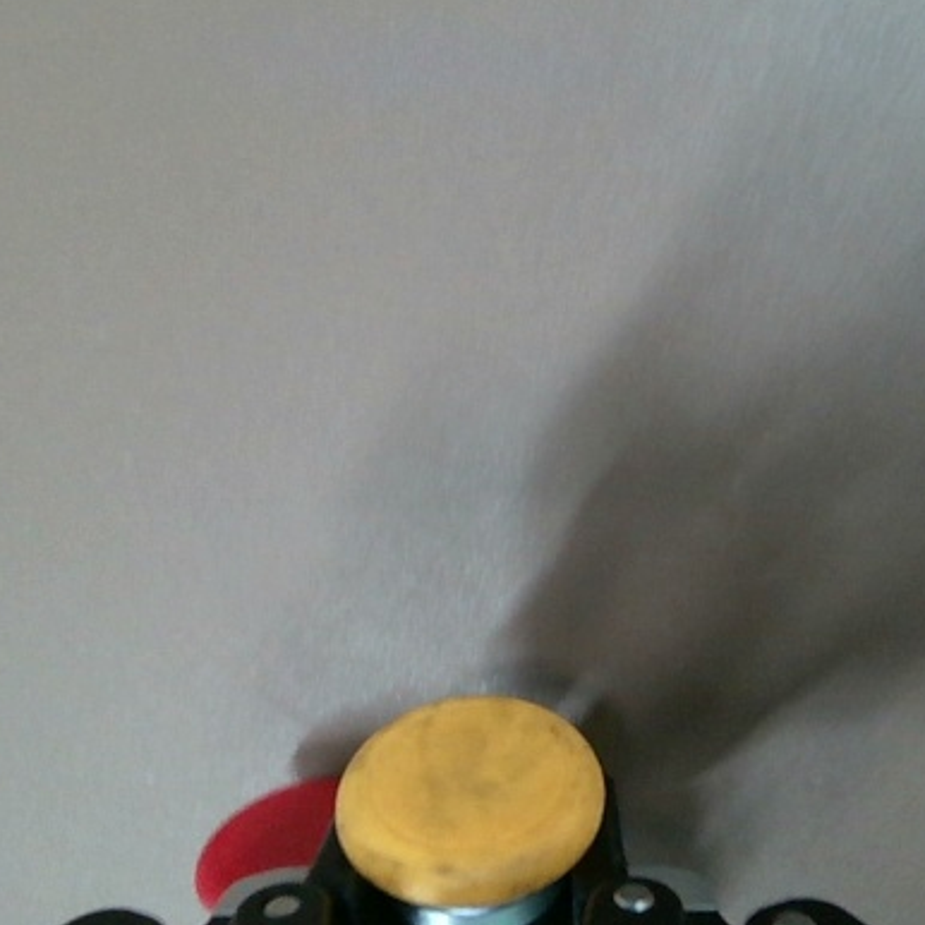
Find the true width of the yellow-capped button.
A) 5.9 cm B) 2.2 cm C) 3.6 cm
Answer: C
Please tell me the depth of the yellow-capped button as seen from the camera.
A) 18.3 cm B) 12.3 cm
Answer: B
